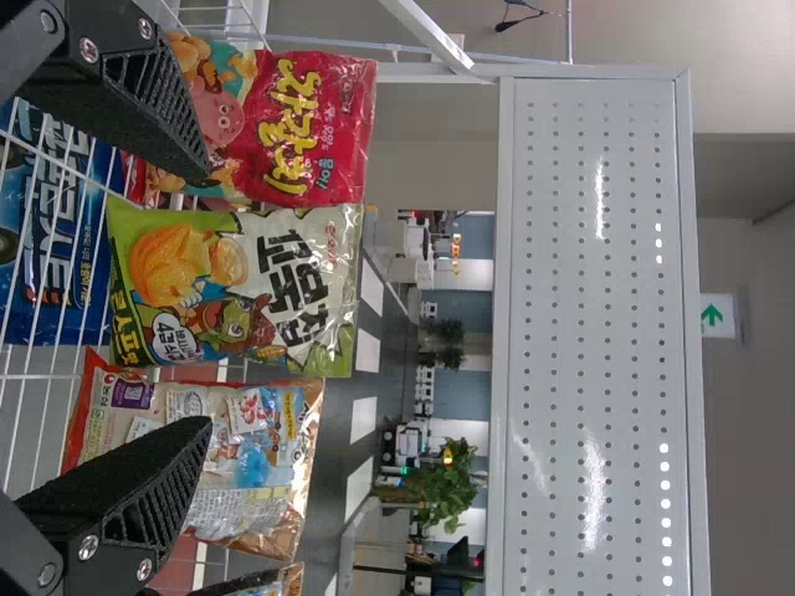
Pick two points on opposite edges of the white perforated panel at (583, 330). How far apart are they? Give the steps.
Physical size ≈ 18.9 cm
Edges: (493, 330), (699, 330)
Size in the image = 699 - 493 = 206 px
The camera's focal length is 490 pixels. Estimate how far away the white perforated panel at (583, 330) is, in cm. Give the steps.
Distance from the camera = focal length * physical size / size in the image = 490 * 18.9 / 206 = 45.0 cm
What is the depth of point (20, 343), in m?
0.418
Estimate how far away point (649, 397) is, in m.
0.442
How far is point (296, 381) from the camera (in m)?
0.456
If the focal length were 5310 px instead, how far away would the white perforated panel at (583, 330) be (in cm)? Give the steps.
Distance from the camera = focal length * physical size / size in the image = 5310 * 18.9 / 206 = 487.2 cm
